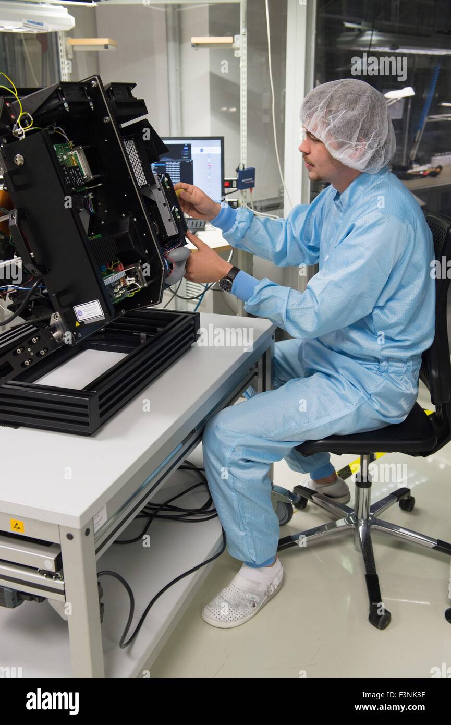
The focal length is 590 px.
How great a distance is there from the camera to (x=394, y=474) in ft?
7.88

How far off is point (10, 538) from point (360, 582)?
1.17 meters

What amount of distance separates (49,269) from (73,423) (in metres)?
0.32

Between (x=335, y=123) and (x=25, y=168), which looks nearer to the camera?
(x=25, y=168)

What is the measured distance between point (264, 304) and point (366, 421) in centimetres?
42

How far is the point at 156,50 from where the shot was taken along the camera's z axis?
3.72 meters

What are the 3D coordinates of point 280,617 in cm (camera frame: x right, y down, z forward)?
(16, 73, 169)

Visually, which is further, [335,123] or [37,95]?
[335,123]

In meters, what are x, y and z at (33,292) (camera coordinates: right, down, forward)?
(-0.42, -0.15, 1.30)

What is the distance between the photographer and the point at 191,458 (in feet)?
6.51

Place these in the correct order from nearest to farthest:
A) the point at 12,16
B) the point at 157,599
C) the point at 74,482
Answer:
the point at 74,482 → the point at 157,599 → the point at 12,16

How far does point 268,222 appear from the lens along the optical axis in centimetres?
197

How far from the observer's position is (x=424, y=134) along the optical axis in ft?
10.1

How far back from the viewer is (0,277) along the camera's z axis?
1246mm

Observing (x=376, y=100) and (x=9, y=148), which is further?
(x=376, y=100)

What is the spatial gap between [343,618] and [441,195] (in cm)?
235

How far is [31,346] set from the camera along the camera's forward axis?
52.7 inches

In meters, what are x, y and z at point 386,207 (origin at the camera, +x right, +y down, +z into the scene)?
(0.41, -0.39, 1.51)

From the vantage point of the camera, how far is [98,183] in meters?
1.30

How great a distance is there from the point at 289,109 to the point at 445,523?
2.20 meters

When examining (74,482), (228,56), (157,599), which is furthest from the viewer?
(228,56)

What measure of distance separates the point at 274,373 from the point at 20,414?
1037 millimetres

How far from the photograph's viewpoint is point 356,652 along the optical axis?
158 centimetres
